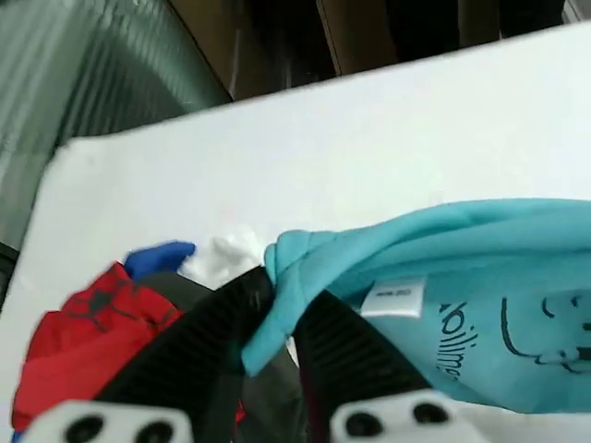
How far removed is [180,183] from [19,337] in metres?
0.26

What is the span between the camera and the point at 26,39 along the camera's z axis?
0.65 m

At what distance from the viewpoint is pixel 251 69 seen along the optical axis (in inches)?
56.87

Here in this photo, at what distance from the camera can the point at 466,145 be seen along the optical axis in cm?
43.6

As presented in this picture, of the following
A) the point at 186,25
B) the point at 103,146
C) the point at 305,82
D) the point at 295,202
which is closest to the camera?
the point at 295,202

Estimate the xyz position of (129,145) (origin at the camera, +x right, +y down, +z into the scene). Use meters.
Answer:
(-0.237, -0.108, 0.598)

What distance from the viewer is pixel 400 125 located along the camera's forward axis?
474mm

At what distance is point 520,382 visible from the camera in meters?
0.15

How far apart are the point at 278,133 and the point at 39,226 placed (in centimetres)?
35.1

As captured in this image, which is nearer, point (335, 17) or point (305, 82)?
point (335, 17)

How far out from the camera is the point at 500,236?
0.13m

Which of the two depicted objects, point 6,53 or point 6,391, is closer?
point 6,391

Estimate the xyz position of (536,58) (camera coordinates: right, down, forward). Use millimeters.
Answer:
(268, -179, 463)

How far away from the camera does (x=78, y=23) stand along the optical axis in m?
0.75

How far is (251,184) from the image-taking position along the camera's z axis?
0.50m

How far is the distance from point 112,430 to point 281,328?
0.05 m

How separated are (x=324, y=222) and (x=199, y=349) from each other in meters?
0.35
